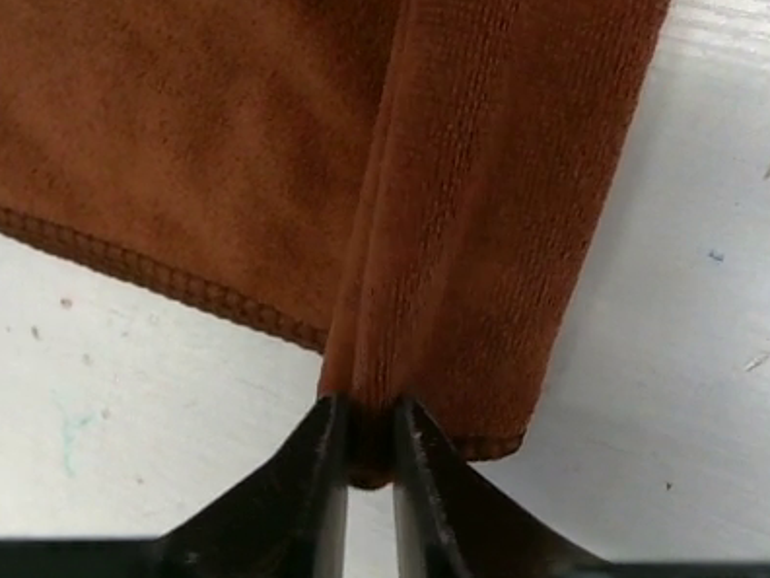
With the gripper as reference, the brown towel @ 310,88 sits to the left.
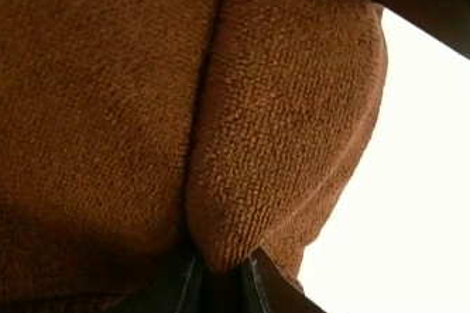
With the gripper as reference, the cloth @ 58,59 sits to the left.
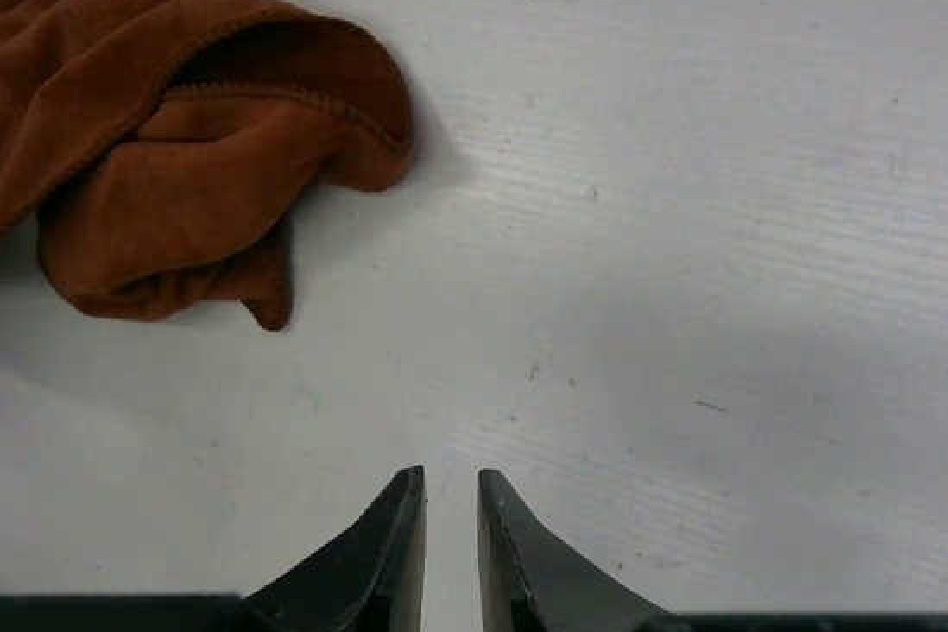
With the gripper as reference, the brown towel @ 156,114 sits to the left.
